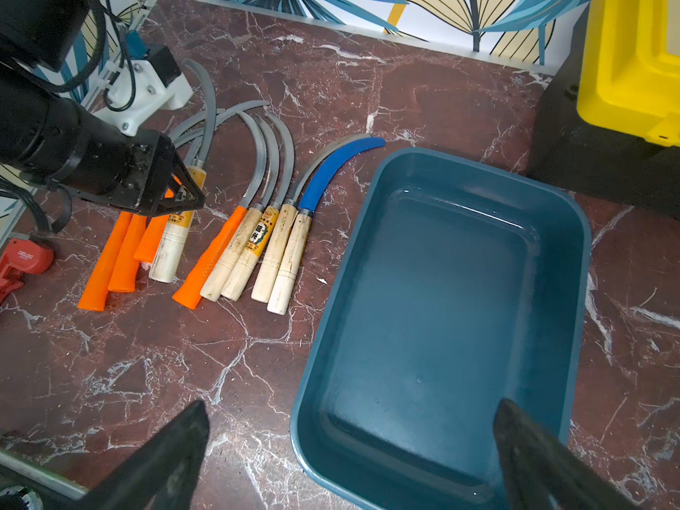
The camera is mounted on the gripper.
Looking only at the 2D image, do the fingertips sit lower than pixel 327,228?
Yes.
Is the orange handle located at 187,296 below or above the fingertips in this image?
The orange handle located at 187,296 appears above the fingertips in the image.
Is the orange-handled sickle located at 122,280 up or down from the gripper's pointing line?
Move the gripper down.
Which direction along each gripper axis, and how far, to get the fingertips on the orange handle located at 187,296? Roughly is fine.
Go 21cm to the left, 13cm down and 24cm forward.
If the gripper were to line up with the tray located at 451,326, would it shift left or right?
Confirmed: right.
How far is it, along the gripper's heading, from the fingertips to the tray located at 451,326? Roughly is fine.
About 22cm.
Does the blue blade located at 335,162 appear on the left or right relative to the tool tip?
It's left for the blue blade located at 335,162.
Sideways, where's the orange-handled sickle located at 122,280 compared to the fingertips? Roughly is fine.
Roughly 30cm to the left.
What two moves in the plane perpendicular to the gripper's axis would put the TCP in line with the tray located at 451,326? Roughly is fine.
The alignment correction needed for the tray located at 451,326 in the gripper's own frame is 13cm to the right and 15cm down.
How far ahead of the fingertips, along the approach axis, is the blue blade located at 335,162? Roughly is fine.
38cm from the fingertips.
